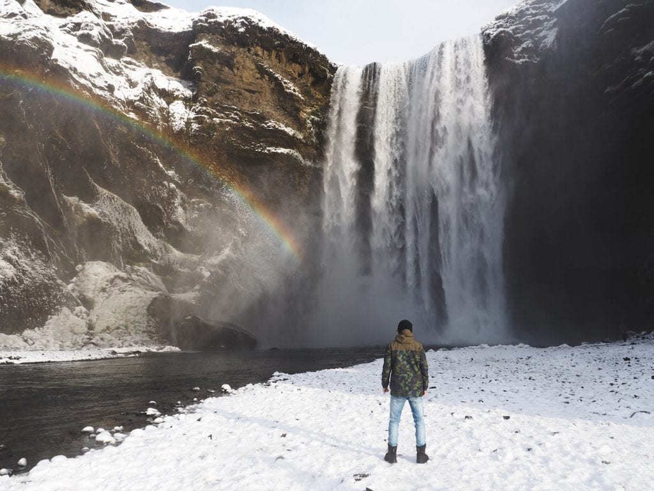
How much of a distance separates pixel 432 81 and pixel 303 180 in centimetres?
1906

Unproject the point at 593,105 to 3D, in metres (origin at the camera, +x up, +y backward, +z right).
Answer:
(12.87, -36.28, 24.53)

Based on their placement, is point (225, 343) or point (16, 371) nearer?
point (16, 371)

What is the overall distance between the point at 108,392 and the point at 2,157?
98.5ft

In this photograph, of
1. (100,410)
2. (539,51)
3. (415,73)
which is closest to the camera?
(100,410)

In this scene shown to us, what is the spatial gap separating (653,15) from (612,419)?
127 feet

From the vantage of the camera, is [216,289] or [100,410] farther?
[216,289]

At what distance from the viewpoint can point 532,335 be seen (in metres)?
39.7

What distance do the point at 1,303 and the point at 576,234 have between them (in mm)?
49385

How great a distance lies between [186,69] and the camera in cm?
4659

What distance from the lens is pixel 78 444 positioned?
26.0 feet

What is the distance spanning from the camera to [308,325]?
47.2 m

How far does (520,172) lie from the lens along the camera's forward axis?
134 ft

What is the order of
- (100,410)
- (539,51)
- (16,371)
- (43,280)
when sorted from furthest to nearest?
(539,51) > (43,280) > (16,371) > (100,410)

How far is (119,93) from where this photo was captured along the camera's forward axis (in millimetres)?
40812

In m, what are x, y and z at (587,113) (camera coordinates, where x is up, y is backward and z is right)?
(12.31, -36.72, 24.29)

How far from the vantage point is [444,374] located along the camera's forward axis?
52.6 feet

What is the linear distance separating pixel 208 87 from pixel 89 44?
1233 centimetres

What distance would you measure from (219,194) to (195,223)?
4.42 meters

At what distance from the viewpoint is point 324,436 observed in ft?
25.8

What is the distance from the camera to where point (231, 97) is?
46344mm

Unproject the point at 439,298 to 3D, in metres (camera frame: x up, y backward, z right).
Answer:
(-5.91, -43.62, 12.50)

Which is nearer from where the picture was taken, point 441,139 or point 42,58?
point 42,58
